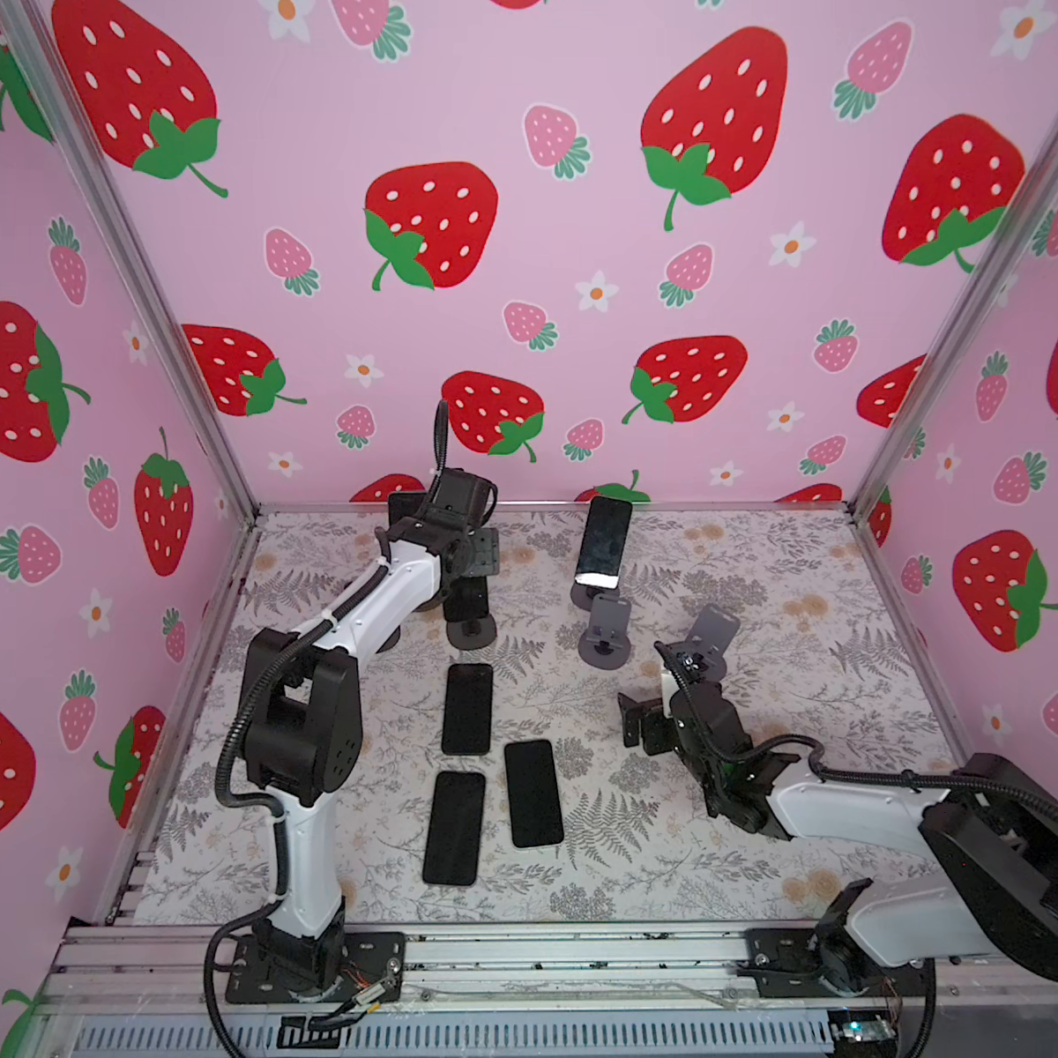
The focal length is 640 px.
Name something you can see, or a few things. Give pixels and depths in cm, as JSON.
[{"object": "silver edged black phone", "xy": [535, 815], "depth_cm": 87.5}, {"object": "purple edged black phone", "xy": [457, 825], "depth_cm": 86.3}, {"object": "black phone", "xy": [405, 505], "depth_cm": 100.6}, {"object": "black phone", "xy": [469, 694], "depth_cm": 98.2}, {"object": "grey stand", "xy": [584, 594], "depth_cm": 111.0}, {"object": "grey stand", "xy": [715, 629], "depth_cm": 95.1}]
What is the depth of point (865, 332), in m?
1.005
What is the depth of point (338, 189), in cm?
84.3
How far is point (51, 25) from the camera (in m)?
0.709
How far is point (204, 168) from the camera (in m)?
0.818
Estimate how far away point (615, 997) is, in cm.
74.4
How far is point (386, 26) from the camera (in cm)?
72.0
